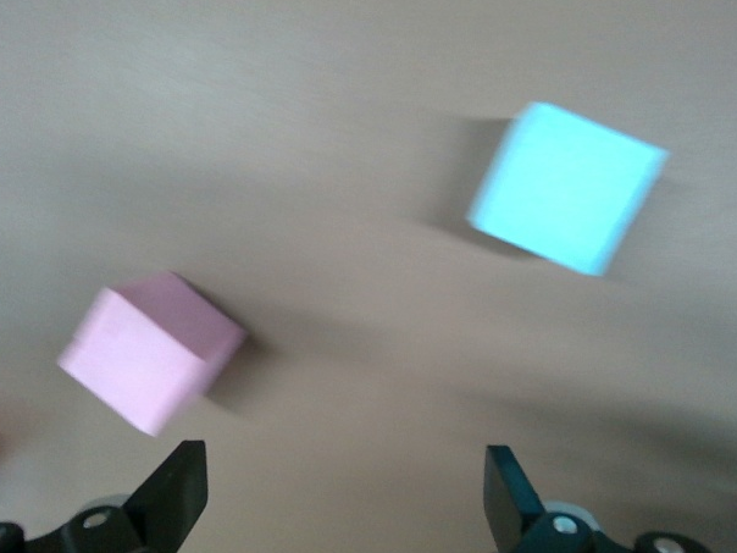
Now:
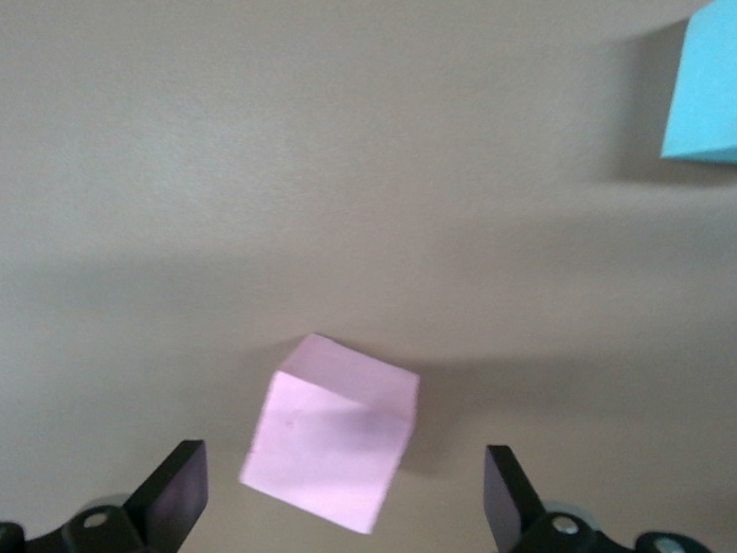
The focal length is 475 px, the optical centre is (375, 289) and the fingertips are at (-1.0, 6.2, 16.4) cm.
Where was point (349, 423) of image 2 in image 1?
[158, 347]
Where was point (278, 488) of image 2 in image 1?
[90, 380]
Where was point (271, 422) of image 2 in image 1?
[96, 328]
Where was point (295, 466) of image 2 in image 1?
[108, 368]
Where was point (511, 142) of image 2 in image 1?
[362, 167]
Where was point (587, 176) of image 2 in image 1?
[411, 213]
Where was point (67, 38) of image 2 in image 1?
out of view
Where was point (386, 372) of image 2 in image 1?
[214, 320]
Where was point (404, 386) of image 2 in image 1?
[222, 334]
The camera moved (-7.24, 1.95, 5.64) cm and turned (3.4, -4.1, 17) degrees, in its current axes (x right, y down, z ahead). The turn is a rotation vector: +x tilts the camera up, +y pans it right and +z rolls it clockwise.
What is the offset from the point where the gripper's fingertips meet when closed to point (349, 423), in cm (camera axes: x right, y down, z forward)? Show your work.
Match in image 1: (158, 347)
Lens distortion: small
With the camera's turn undone = (158, 347) rotated by (-3.4, 4.1, -17) degrees = (225, 429)
Disparity in x = 225 - 349 = -124 px
Pixels from centre = 225 - 375 = -150 px
Depth = (focal length * move right - pixels from centre * move ahead) / disparity = (475 * (-7.24) - (-150) * 5.64) / (-124) = (-3439 - (-846)) / (-124) = -2593 / (-124) = 20.9 cm
Right of the camera = (x - centre x) * depth / focal length = (349 - 375) * 20.9 / 475 = -1.1 cm
Down from the camera = (y - centre y) * depth / focal length = (423 - 289) * 20.9 / 475 = 5.9 cm
From the fingertips = (right, down, depth) - fingertips = (-1.1, 5.9, 20.9) - (-1.0, 6.2, 16.4) = (-0.1, -0.3, 4.5) cm
Between the fingers? no
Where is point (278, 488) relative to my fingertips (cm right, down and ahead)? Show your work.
Match in image 1: (90, 380)
Lens distortion: small
With the camera's turn undone = (90, 380) rotated by (-3.4, 4.1, -17) degrees = (171, 479)
Disparity in x = 171 - 278 = -107 px
Pixels from centre = 171 - 375 = -204 px
Depth = (focal length * move right - pixels from centre * move ahead) / disparity = (475 * (-7.24) - (-204) * 5.64) / (-107) = (-3439 - (-1150.56)) / (-107) = -2288.44 / (-107) = 21.4 cm
Right of the camera = (x - centre x) * depth / focal length = (278 - 375) * 21.4 / 475 = -4.4 cm
Down from the camera = (y - centre y) * depth / focal length = (488 - 289) * 21.4 / 475 = 9.0 cm
From the fingertips = (right, down, depth) - fingertips = (-4.4, 9.0, 21.4) - (-1.0, 6.2, 16.4) = (-3.4, 2.8, 5.0) cm
Between the fingers? no
